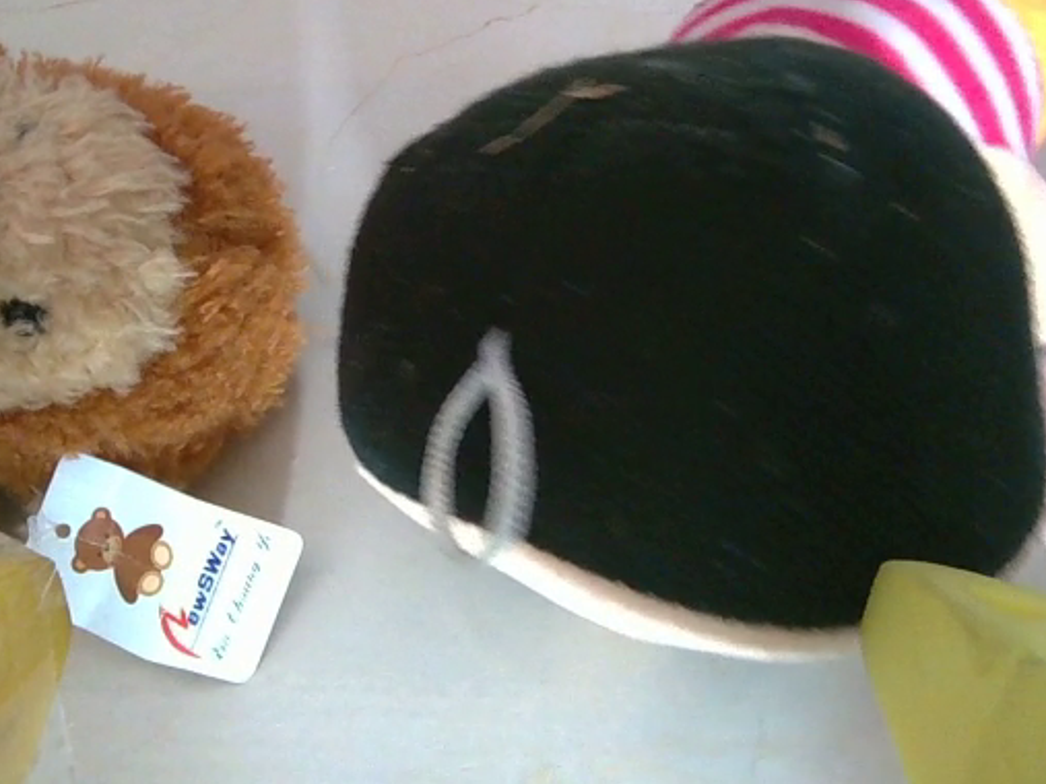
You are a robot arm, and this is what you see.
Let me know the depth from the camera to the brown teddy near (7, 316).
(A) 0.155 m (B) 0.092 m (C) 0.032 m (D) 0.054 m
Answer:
A
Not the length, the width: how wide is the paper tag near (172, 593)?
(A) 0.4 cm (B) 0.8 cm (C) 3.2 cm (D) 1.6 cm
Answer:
C
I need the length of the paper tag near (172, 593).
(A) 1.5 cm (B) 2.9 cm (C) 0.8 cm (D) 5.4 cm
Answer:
D
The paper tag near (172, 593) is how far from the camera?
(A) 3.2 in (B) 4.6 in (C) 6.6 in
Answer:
C
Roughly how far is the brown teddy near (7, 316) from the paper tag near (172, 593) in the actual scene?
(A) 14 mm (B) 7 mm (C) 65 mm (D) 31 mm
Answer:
C
